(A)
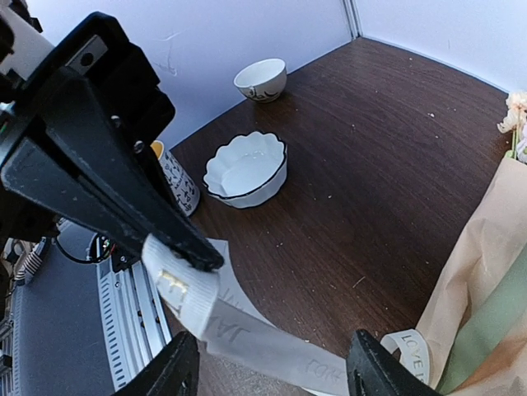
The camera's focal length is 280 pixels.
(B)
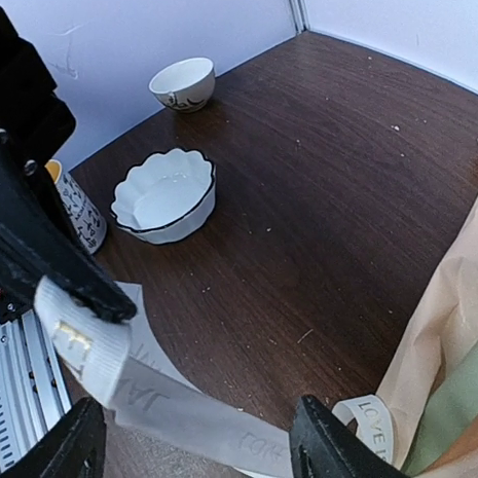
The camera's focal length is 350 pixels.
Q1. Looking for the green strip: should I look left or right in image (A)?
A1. Right

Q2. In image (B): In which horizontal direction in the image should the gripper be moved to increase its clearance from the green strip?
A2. Left

